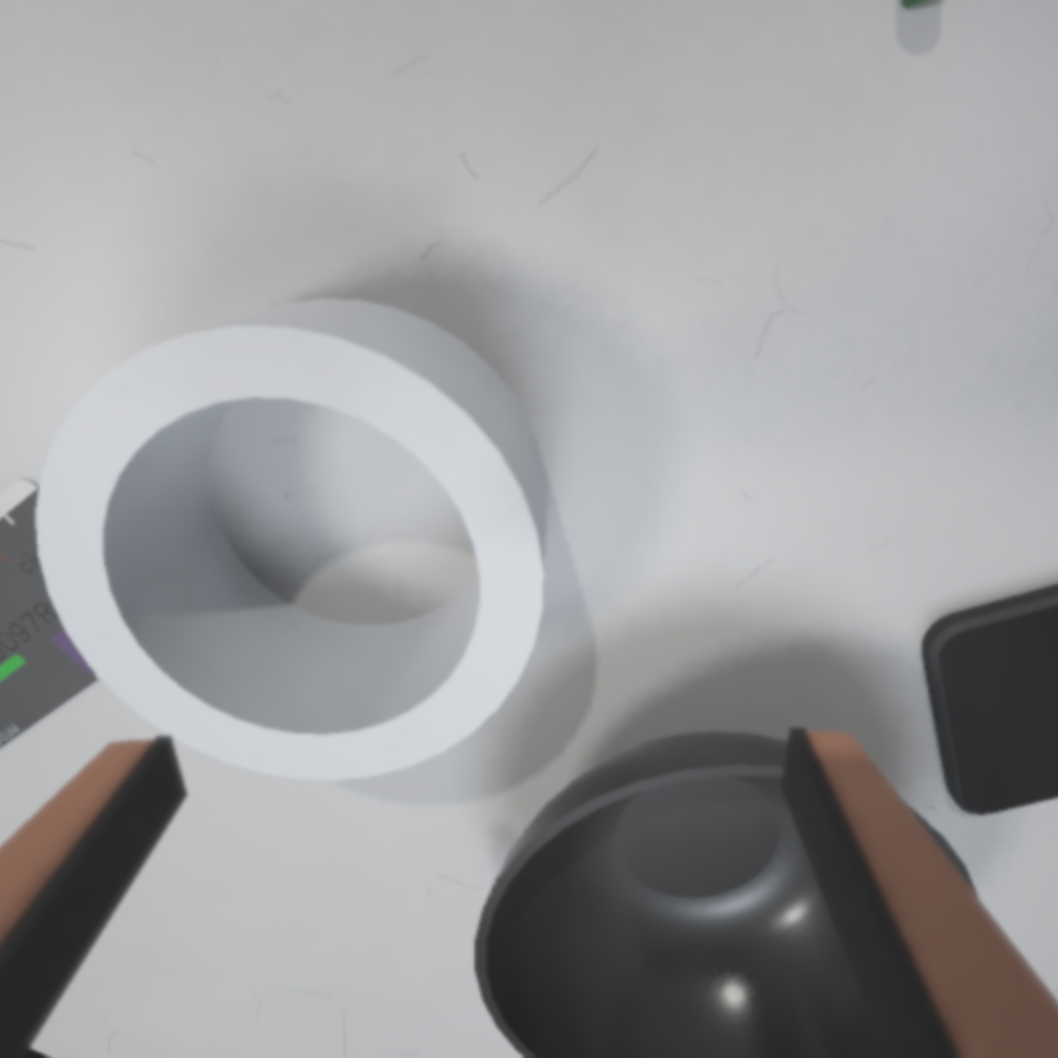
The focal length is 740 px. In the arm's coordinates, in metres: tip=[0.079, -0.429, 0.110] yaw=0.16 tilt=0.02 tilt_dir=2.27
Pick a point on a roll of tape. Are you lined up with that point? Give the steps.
Roll of tape: pixel (230, 631)
Where the gripper would land: (513, 553)
Error right in the picture ≈ -0.073 m
Error up in the picture ≈ -0.031 m
Picture right, in the arm's axes = (cos(yaw), sin(yaw)) = (cos(0.16), sin(0.16)) = (0.987, 0.159)
Picture up, in the arm's axes = (-sin(yaw), cos(yaw)) = (-0.159, 0.987)
Move = error right × picture right + error up × picture up = -0.073 × (0.987, 0.159) + (-0.031) × (-0.159, 0.987) = (-0.067, -0.042) m
New position = tip + move = (0.079, -0.429) + (-0.067, -0.042) = (0.012, -0.471) m
Distance to move = √((-0.067)² + (-0.042)²) = 0.079 m
Lined up (within 0.02 m)? 0.079 ≥ 0.02, so no
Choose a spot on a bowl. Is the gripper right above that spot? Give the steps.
Bowl: pixel (671, 915)
Where the gripper would land: (513, 553)
Error right in the picture ≈ 0.044 m
Error up in the picture ≈ -0.152 m
Picture right, in the arm's axes = (cos(yaw), sin(yaw)) = (cos(0.16), sin(0.16)) = (0.987, 0.159)
Picture up, in the arm's axes = (-sin(yaw), cos(yaw)) = (-0.159, 0.987)
Move = error right × picture right + error up × picture up = 0.044 × (0.987, 0.159) + (-0.152) × (-0.159, 0.987) = (0.068, -0.143) m
New position = tip + move = (0.079, -0.429) + (0.068, -0.143) = (0.147, -0.572) m
Distance to move = √(0.068² + (-0.143)²) = 0.158 m
Lined up (within 0.02 m)? 0.158 ≥ 0.02, so no
